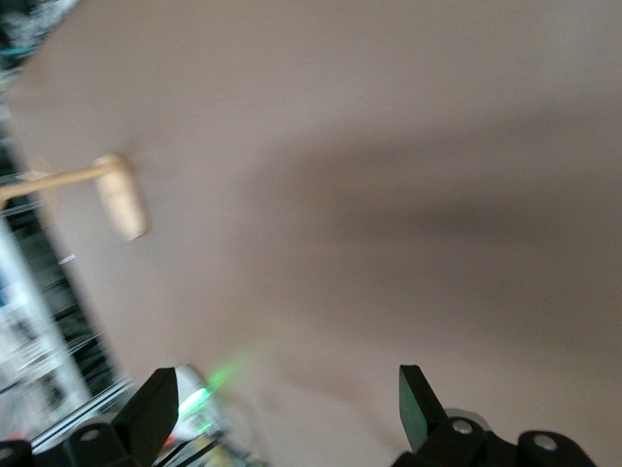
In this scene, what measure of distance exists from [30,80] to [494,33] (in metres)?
1.225

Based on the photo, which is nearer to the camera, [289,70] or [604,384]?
[604,384]

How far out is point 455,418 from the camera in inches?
4.27

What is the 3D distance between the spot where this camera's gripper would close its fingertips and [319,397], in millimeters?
647

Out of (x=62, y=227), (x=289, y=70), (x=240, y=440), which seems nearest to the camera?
(x=289, y=70)

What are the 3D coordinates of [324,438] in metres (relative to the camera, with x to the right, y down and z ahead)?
(0.023, 0.435, 0.801)

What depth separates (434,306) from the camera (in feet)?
1.663

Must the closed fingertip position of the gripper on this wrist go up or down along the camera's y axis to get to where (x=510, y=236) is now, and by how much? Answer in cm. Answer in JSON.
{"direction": "up", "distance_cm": 5.8}

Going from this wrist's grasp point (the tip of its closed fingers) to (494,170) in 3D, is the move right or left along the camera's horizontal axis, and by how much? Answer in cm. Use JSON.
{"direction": "right", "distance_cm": 20.3}

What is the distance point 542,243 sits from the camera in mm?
394

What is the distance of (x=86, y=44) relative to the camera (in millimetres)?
807

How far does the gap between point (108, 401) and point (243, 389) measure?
1.059m

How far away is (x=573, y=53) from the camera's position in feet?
1.059

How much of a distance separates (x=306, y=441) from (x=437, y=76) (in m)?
0.796

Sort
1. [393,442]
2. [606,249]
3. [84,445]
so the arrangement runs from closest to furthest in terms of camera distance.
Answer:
[84,445] → [606,249] → [393,442]

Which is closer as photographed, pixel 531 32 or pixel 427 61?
pixel 531 32

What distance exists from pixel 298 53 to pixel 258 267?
38.6 centimetres

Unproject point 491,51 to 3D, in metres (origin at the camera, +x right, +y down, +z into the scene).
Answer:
(0.171, -0.177, 0.359)

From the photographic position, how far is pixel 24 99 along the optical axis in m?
1.141

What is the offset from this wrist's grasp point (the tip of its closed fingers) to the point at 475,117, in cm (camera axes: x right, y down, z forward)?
(18.0, -18.2, 22.5)

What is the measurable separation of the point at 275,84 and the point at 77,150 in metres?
0.790

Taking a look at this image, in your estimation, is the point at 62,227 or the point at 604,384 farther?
the point at 62,227

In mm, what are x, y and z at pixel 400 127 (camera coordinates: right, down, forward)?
(103, -126, 444)

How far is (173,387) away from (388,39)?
409mm

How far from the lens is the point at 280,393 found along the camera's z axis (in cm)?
84.2

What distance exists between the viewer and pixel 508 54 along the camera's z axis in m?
0.352

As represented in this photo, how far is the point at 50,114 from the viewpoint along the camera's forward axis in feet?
3.484
